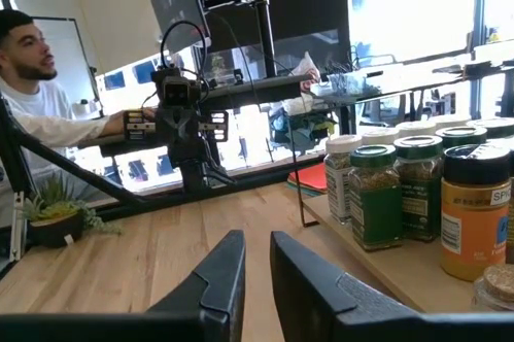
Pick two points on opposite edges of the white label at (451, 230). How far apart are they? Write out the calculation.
Real size ≈ 3.3 cm
Edge pixels: (451, 216), (451, 251)
Apparent size = 251 − 216 = 35 px
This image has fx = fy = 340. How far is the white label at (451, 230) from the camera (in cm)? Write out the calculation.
Distance from the camera = focal length × real size / apparent size = 340 × 3.3 / 35 = 32.1 cm
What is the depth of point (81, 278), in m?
0.52
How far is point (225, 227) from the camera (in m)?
0.61
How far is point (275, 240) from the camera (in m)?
0.10
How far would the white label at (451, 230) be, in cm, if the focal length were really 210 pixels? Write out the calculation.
Distance from the camera = focal length × real size / apparent size = 210 × 3.3 / 35 = 19.8 cm
